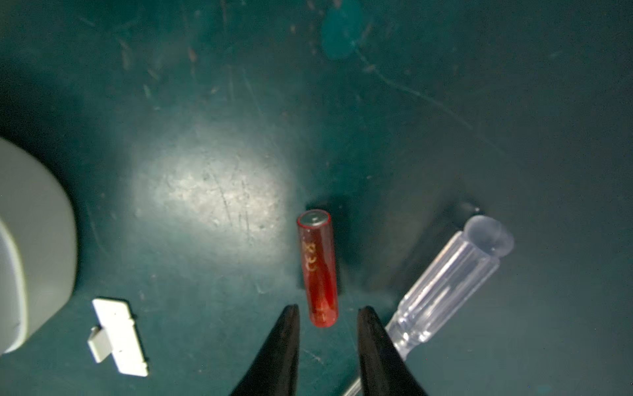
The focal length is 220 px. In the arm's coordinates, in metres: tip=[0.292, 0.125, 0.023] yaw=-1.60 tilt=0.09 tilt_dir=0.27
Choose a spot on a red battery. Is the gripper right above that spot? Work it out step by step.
Red battery: at (317, 267)
Spot straight below the gripper: (323, 314)
Error right in the picture: about -0.003 m
Error up in the picture: about 0.024 m
Picture right, in the arm's axes = (cos(yaw), sin(yaw)) = (cos(-1.60), sin(-1.60)) = (-0.029, -1.000)
Picture up, in the arm's axes = (-sin(yaw), cos(yaw)) = (1.000, -0.029)
Move = error right * picture right + error up * picture up = -0.003 * (-0.029, -1.000) + 0.024 * (1.000, -0.029) = (0.024, 0.002) m
Goal = tip + move = (0.292, 0.125) + (0.024, 0.002) = (0.316, 0.127) m
Distance to move = sqrt(0.024^2 + 0.002^2) = 0.024 m
Lined up (within 0.02 m)? 0.024 >= 0.02, so no
